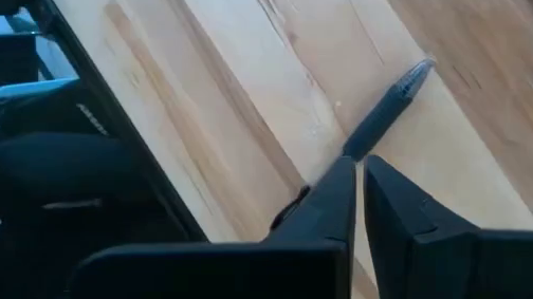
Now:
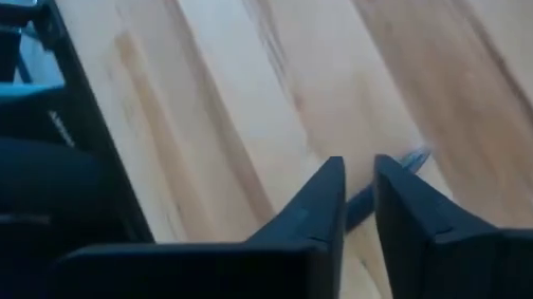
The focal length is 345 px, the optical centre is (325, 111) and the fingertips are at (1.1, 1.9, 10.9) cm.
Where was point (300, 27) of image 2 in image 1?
out of view
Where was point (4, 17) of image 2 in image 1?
out of view
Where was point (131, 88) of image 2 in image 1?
[131, 56]
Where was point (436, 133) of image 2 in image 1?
[435, 44]
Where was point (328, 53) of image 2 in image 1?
out of view
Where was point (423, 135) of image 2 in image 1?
[422, 49]
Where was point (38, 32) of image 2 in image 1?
[35, 19]
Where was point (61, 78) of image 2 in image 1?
[72, 67]
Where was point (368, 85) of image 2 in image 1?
[358, 5]
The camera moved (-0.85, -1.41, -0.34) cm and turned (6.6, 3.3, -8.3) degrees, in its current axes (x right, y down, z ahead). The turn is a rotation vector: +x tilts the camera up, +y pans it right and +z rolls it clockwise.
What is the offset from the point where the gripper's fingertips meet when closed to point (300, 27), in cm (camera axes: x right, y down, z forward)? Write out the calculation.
Same point in image 1: out of view, so can't triangulate
Depth by eye ~ 16.9 cm
Right of the camera = (x - centre x) * depth / focal length = (300 - 325) * 16.9 / 345 = -1.2 cm
Down from the camera = (y - centre y) * depth / focal length = (27 - 111) * 16.9 / 345 = -4.1 cm
From the fingertips = (right, down, depth) - fingertips = (-1.2, -4.1, 16.9) - (1.1, 1.9, 10.9) = (-2.3, -6.0, 6.0) cm
Would closing now pinch that exact spot? no
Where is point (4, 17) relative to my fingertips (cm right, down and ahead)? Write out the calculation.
Same point in image 1: out of view, so can't triangulate
Depth by eye ~ 21.7 cm
Right of the camera ~ -20.4 cm
Down from the camera ~ -6.0 cm
From the fingertips = (right, down, depth) - fingertips = (-20.4, -6.0, 21.7) - (1.1, 1.9, 10.9) = (-21.5, -7.9, 10.8) cm
Would closing now pinch that exact spot? no
